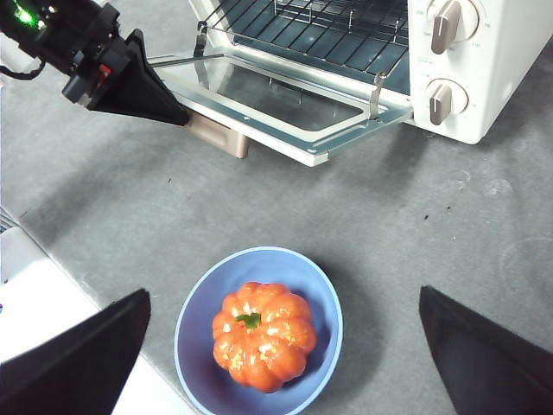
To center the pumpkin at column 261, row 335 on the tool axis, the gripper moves two centimetres to the left and twelve centimetres down.
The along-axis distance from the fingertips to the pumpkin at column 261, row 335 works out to thirteen centimetres.
